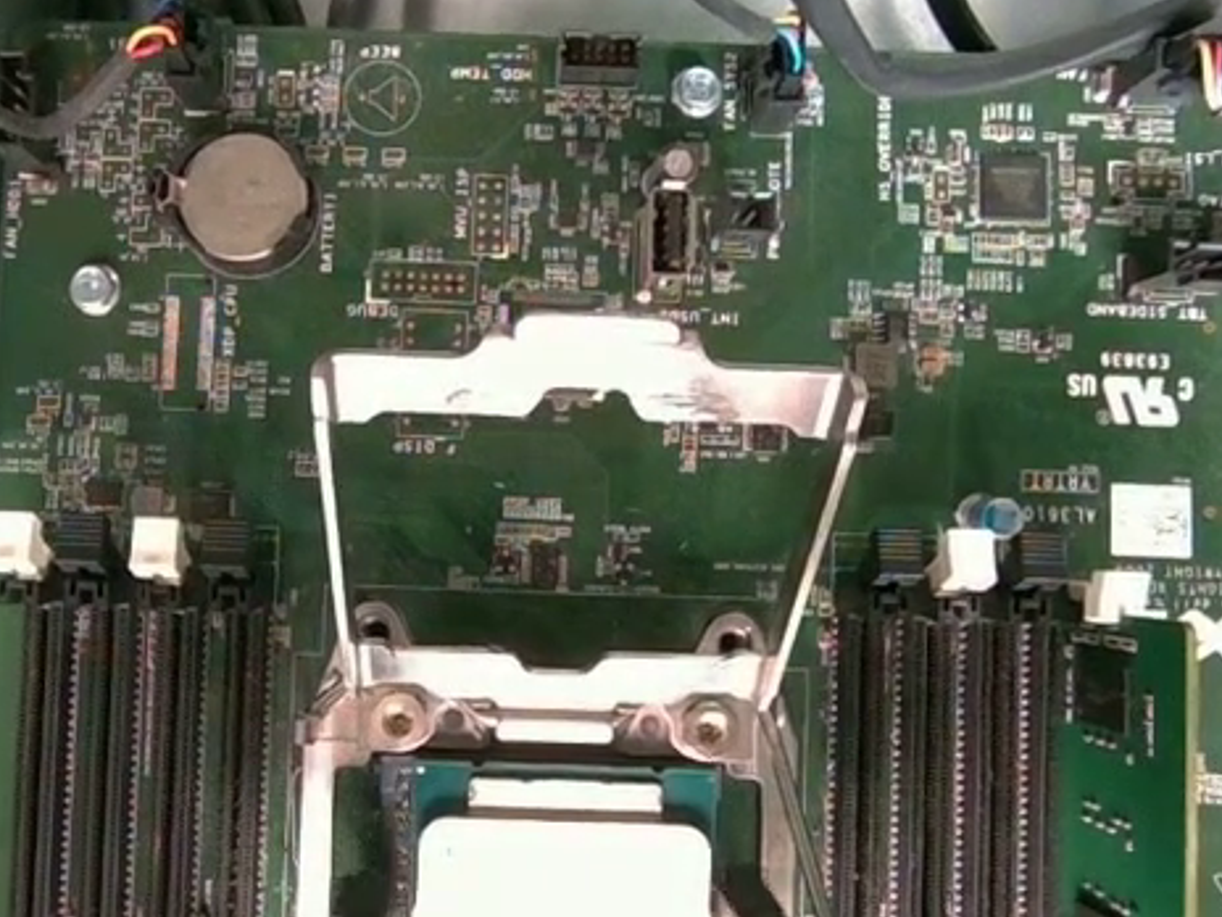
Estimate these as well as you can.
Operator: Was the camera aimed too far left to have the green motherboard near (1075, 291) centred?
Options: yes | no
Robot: yes
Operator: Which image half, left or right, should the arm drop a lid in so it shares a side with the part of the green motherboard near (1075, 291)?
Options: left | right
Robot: right
